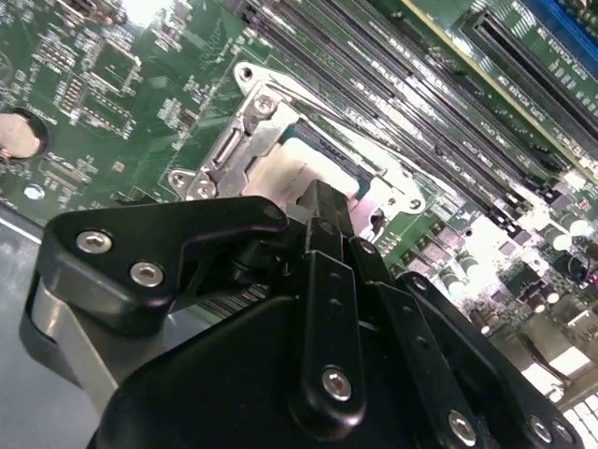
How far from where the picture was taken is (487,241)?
182mm

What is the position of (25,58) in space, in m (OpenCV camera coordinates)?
(-0.111, -0.067, 0.150)

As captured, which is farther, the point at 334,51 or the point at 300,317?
the point at 334,51

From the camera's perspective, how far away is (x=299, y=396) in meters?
0.060

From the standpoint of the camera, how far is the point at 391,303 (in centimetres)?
9.6

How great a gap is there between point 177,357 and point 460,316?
0.085 metres

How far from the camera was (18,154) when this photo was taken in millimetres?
162

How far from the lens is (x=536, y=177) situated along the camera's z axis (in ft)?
0.523

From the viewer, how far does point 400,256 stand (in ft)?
0.612

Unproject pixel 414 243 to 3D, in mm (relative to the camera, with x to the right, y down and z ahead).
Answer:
(58, 10, 183)

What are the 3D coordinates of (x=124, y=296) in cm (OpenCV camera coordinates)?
(-3.0, 1.3, 6.4)

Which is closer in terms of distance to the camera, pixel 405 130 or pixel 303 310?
pixel 303 310

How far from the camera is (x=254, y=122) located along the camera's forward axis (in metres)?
0.155

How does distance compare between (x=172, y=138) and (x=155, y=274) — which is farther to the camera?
(x=172, y=138)

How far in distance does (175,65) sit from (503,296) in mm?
196

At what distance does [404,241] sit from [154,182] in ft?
0.404

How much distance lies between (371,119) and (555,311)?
14.3cm

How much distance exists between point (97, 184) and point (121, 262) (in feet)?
0.403

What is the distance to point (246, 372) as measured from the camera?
0.065 metres

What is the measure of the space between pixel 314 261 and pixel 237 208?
1.10 inches

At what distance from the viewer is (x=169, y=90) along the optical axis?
15.4cm
